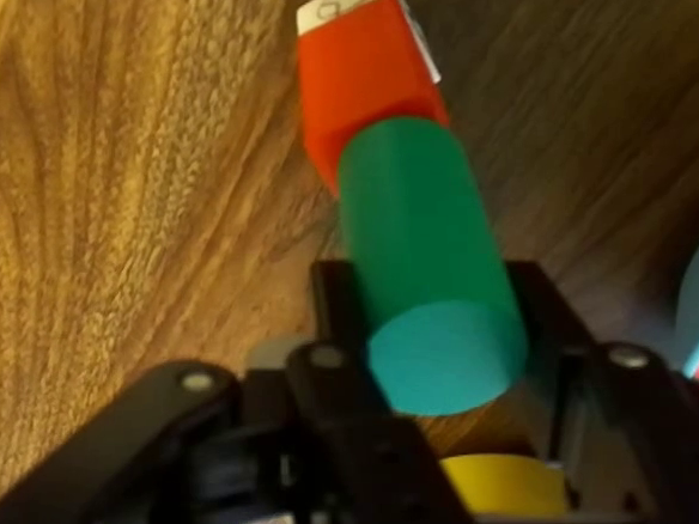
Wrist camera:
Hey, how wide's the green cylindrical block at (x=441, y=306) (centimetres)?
2.5 cm
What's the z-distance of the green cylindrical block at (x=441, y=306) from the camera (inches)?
5.5 in
